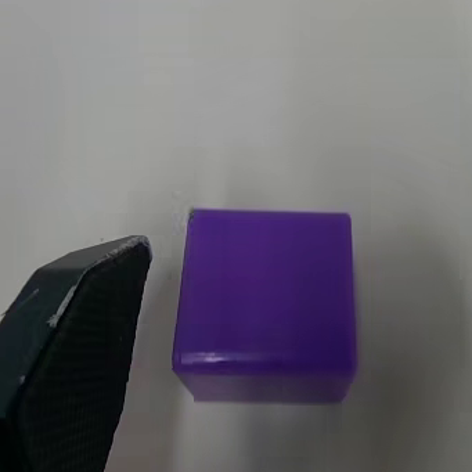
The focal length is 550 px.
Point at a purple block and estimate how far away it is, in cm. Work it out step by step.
Position in the image: (265, 334)
Edge pixels: (178, 304), (354, 307)
Span in the image = √((354 - 178)² + (307 - 304)²) = 176 px
True span ≈ 2.8 cm
Depth = focal length · true span / span in the image = 550 · 2.8 / 176 = 8.8 cm
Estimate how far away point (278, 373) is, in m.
0.085
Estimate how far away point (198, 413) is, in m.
0.105
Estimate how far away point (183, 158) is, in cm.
13.6
